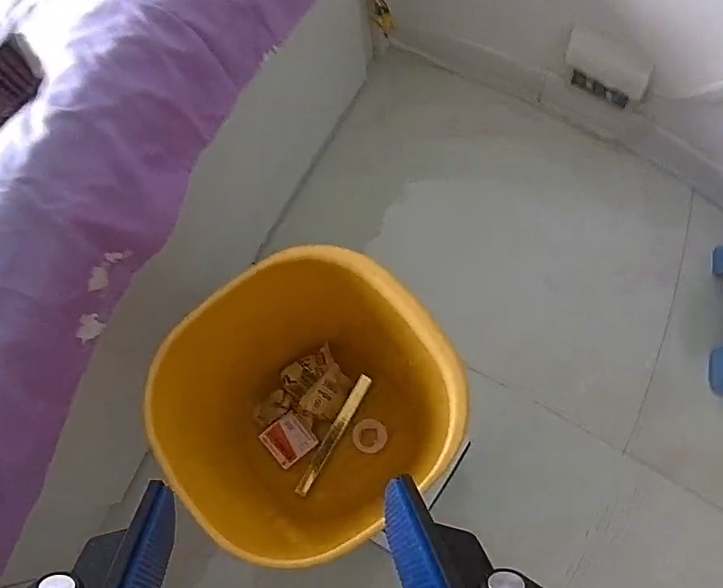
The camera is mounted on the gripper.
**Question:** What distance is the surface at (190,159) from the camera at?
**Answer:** 17 in

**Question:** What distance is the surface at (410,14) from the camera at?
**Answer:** 32 in

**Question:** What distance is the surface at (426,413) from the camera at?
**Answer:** 17 in

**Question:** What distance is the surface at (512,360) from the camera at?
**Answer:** 28 in

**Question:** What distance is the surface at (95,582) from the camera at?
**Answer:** 3 in

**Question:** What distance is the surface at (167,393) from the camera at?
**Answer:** 15 in

